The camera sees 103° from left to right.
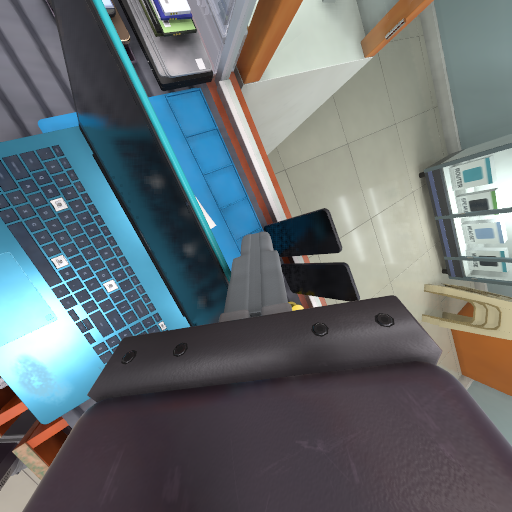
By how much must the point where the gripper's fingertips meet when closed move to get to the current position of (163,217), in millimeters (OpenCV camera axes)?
(-89, -31, 35)

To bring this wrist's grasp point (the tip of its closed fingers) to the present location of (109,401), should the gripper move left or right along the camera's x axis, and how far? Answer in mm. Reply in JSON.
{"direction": "left", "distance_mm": 42}

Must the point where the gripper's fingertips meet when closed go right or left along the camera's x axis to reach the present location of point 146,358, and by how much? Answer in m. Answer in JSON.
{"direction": "left", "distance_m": 0.037}

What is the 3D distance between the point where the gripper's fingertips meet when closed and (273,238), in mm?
267

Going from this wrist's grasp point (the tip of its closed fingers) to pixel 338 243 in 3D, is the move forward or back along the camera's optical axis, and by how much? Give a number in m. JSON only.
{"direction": "forward", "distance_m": 0.153}

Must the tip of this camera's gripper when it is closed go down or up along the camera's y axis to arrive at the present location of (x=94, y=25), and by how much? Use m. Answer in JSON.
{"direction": "up", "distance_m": 0.131}

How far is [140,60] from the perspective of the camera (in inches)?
12.96

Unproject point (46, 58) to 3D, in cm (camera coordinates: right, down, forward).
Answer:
(-29.8, -28.1, 28.7)

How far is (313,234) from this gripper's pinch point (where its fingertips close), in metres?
0.204

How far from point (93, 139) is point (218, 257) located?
0.255m

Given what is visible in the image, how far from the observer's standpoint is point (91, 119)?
0.716ft

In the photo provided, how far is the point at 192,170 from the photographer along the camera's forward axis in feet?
1.199

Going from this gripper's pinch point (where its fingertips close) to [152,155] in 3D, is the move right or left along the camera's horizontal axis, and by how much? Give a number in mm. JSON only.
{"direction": "left", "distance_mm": 76}

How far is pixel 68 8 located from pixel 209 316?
10.33 inches

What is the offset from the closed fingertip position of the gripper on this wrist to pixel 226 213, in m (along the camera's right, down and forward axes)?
(-0.060, -0.078, 0.240)

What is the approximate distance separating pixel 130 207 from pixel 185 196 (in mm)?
190

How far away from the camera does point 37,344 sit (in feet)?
0.913

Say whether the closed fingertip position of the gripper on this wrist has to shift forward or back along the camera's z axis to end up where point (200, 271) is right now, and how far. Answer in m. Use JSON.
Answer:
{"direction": "forward", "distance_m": 0.028}

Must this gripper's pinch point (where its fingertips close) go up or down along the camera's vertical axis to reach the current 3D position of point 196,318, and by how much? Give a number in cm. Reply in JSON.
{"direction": "down", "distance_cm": 9.4}

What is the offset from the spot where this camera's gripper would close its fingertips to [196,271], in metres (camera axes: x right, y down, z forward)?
(-0.058, 0.020, 0.036)
